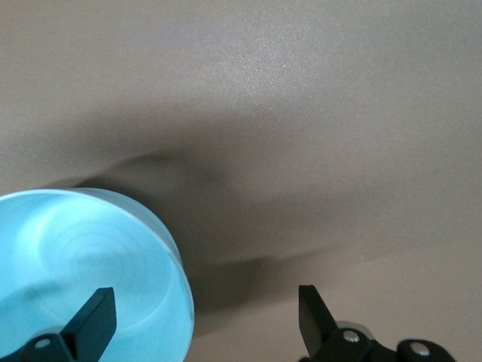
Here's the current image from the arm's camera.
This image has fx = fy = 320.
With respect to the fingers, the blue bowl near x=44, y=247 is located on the left.
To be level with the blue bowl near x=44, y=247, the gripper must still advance 2.2 centimetres.
